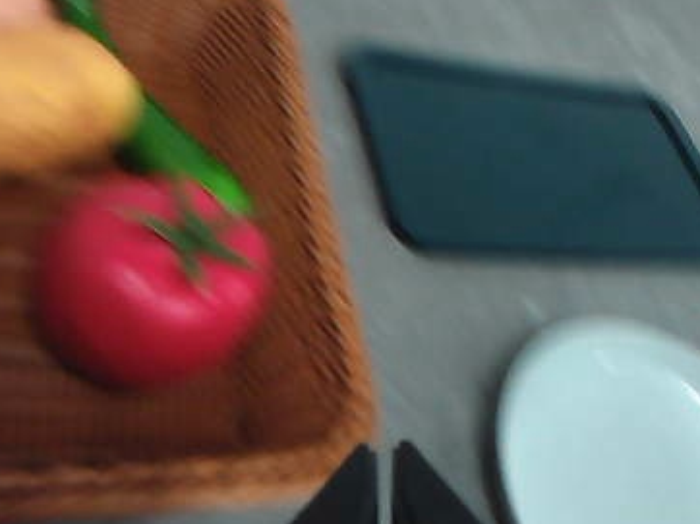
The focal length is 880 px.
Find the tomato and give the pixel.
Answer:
[149,281]

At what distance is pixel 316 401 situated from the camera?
1.078ft

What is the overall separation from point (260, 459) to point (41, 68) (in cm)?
17.7

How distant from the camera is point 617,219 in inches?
21.42

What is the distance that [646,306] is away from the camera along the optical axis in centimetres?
51.1

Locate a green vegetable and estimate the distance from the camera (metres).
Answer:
(149, 130), 0.397 metres

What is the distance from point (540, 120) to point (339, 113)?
15.1cm

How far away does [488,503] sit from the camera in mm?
389

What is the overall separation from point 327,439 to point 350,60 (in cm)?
29.6

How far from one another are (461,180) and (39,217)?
0.777ft

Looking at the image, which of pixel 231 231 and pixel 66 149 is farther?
pixel 66 149

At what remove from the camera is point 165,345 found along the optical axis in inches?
12.06

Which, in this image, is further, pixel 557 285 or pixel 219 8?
pixel 557 285

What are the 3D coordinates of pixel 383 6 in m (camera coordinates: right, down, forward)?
(0.023, -0.174, 0.596)

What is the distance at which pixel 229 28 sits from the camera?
0.455 m

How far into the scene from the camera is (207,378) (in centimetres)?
36.5

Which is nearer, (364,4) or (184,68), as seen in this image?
(184,68)

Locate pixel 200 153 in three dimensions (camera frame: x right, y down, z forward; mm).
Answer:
(-67, -48, 394)

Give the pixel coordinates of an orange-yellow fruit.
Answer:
[14, 103]

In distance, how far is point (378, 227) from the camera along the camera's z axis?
1.529 ft
